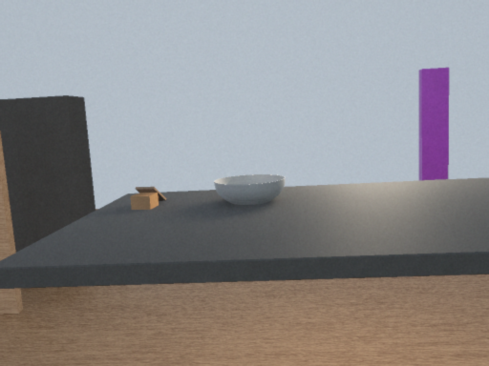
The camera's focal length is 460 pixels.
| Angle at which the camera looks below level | 8 deg |
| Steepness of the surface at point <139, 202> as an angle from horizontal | 90 deg |
